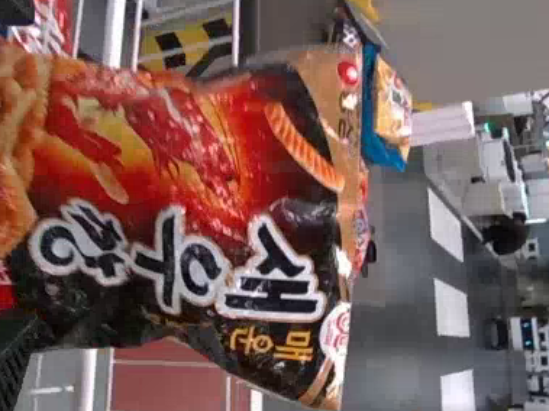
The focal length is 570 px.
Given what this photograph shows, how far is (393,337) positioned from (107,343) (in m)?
4.24

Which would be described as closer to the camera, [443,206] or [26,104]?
[26,104]

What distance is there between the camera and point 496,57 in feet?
5.70

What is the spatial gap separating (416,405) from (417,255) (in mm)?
1265

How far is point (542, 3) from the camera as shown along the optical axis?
4.835ft

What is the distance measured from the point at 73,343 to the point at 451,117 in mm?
2162

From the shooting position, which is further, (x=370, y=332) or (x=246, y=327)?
(x=370, y=332)

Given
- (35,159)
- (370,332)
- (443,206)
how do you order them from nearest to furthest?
(35,159), (370,332), (443,206)

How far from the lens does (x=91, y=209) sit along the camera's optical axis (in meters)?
0.24

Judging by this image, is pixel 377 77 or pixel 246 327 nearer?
pixel 246 327

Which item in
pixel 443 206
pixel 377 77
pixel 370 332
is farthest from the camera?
pixel 443 206

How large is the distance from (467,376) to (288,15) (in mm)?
6073

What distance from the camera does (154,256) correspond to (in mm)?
240

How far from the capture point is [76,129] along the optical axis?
238 mm

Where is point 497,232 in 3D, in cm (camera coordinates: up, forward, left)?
(-37.6, 827.8, -318.7)

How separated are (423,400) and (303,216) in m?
4.96

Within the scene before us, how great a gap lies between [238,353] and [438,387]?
17.731ft

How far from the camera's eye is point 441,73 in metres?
1.84

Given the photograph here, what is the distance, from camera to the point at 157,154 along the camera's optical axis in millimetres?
237

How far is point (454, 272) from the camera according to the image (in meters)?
6.42

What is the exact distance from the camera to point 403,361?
4427mm

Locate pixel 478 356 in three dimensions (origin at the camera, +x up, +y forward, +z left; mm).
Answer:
(-1829, 7084, -2465)

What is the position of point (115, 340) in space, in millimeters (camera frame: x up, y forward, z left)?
(-58, 248, 69)
